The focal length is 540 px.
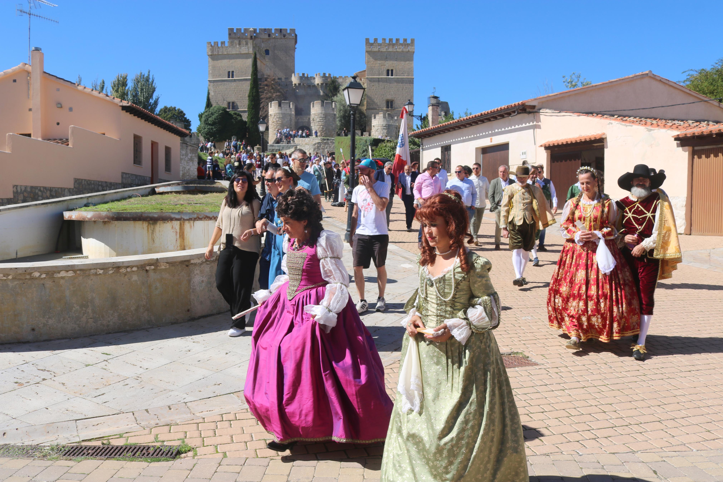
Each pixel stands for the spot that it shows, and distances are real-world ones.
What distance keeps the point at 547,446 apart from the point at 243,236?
3.54 m

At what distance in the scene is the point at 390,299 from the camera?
7621 millimetres

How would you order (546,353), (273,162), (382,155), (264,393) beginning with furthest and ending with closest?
(382,155) → (273,162) → (546,353) → (264,393)

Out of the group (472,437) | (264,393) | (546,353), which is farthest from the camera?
(546,353)

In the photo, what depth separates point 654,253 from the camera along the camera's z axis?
5.27 m

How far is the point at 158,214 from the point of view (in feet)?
33.2

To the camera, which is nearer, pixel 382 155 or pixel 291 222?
pixel 291 222

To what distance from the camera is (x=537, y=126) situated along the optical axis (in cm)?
2106

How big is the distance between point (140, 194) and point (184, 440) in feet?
49.2

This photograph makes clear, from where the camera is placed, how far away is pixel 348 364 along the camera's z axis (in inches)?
132

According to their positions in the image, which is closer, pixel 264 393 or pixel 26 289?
pixel 264 393

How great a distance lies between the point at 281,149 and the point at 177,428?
56.5 m

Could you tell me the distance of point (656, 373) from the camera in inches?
191

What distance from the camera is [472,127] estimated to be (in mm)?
24781

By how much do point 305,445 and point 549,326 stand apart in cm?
356

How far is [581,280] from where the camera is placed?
5.49 meters

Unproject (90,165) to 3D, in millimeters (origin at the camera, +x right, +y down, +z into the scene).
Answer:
(-9370, -2624, 18812)

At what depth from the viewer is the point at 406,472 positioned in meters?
2.62

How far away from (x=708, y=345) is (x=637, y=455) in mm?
2963

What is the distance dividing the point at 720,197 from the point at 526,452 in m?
13.8

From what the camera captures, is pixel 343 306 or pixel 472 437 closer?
pixel 472 437

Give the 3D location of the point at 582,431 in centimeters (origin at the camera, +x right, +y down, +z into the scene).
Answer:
(151, 130, 371)

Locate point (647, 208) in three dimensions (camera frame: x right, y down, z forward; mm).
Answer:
(2856, -323, 5430)
